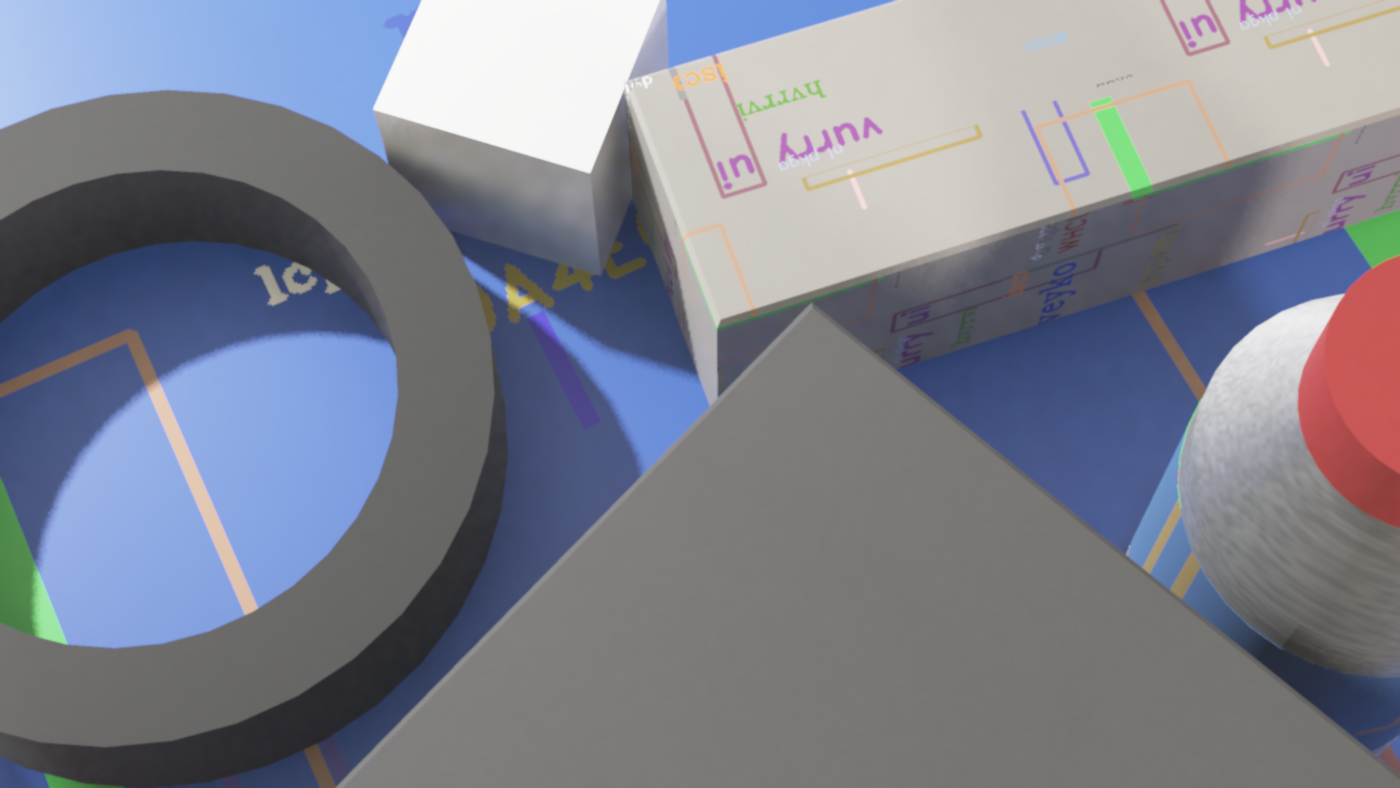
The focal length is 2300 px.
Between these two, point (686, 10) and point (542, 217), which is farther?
point (686, 10)

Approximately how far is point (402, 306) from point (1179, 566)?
0.121m

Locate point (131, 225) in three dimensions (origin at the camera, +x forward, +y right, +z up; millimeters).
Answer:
(367, -91, 27)

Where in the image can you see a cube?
(522, 118)

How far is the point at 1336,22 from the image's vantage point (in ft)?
1.129

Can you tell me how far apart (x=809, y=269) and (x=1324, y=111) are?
0.080 m

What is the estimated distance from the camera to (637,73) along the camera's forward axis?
1.153 feet

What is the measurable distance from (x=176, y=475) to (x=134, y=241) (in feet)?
0.134

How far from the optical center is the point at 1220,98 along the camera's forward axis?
1.113 ft

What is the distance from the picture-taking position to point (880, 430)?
26.6 centimetres

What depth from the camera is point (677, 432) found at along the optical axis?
0.360m

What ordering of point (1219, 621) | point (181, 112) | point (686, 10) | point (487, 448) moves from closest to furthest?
point (1219, 621) < point (487, 448) < point (181, 112) < point (686, 10)

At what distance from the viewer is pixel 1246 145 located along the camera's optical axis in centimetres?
33.6

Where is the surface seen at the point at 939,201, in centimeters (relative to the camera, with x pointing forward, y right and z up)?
(33.3, 3.5, 2.8)

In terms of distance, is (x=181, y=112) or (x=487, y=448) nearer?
(x=487, y=448)

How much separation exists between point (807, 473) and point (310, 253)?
129mm

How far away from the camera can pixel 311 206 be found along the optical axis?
34.9 cm

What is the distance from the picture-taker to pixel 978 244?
331mm
